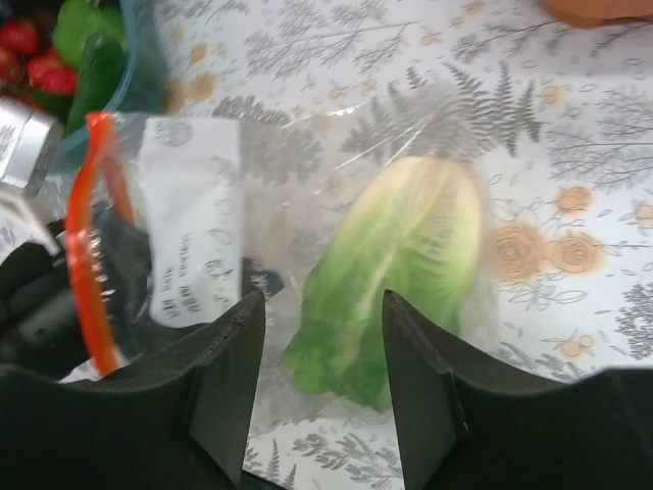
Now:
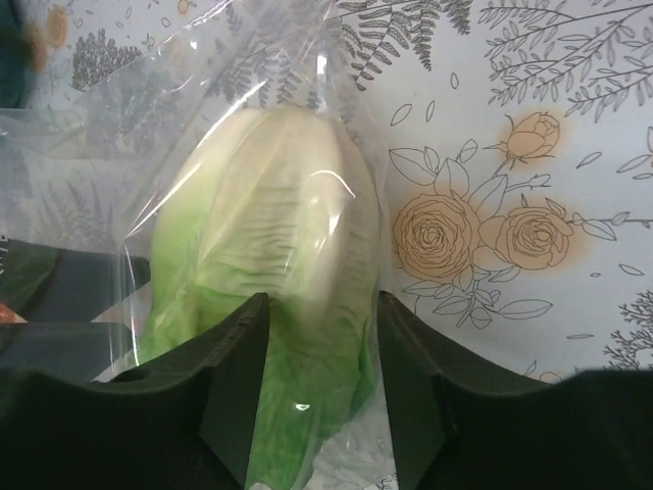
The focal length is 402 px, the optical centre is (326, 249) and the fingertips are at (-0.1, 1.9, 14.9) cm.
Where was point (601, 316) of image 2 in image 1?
[613, 299]
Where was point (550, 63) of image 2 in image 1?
[582, 163]
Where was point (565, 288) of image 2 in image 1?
[592, 283]
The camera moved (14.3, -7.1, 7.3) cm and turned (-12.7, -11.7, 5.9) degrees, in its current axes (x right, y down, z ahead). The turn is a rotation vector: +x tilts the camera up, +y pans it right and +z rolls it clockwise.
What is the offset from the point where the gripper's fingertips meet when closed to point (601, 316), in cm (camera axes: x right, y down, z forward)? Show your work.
In image 1: (613, 299)
Lens distortion: small
Without the rotation = (613, 299) rotated by (12.7, 11.7, -5.9) degrees = (762, 170)
Disparity in x = 762 - 601 = 161 px
Pixels from centre = 762 - 326 = 436 px
Depth = (focal length * move right - pixels from centre * move ahead) / disparity = (402 * 14.3 - 436 * 7.3) / 161 = (5748.6 - 3182.8) / 161 = 2565.8 / 161 = 15.9 cm
Right of the camera ~ 11.0 cm
Down from the camera ~ 2.7 cm
From the fingertips = (right, down, depth) - fingertips = (11.0, 2.7, 15.9) - (-0.1, 1.9, 14.9) = (11.1, 0.8, 1.0) cm
Would closing now pinch that exact spot? no
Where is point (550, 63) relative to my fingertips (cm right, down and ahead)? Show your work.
In image 1: (582, 163)
Lens distortion: small
Without the rotation = (582, 163) rotated by (12.7, 11.7, -5.9) degrees = (732, -3)
Disparity in x = 732 - 550 = 182 px
Pixels from centre = 732 - 326 = 406 px
Depth = (focal length * move right - pixels from centre * move ahead) / disparity = (402 * 14.3 - 406 * 7.3) / 182 = (5748.6 - 2963.8) / 182 = 2784.8 / 182 = 15.3 cm
Right of the camera = (x - centre x) * depth / focal length = (550 - 326) * 15.3 / 402 = 8.5 cm
Down from the camera = (y - centre y) * depth / focal length = (63 - 249) * 15.3 / 402 = -7.1 cm
From the fingertips = (right, down, depth) - fingertips = (8.5, -7.1, 15.3) - (-0.1, 1.9, 14.9) = (8.6, -9.0, 0.4) cm
Would closing now pinch that exact spot? no
